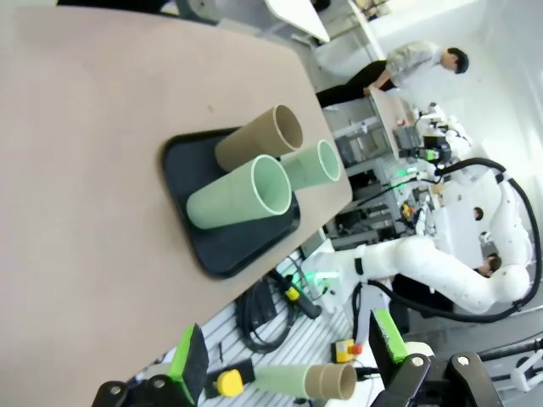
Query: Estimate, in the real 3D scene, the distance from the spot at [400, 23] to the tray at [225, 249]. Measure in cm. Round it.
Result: 372
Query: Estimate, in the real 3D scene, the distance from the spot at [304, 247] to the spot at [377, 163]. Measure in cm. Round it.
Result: 132
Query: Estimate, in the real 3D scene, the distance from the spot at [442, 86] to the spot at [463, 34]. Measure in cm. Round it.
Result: 84
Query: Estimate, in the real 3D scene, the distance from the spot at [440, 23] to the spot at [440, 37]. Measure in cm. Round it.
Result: 33
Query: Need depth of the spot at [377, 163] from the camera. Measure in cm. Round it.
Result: 211
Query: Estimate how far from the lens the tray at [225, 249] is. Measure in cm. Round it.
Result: 55
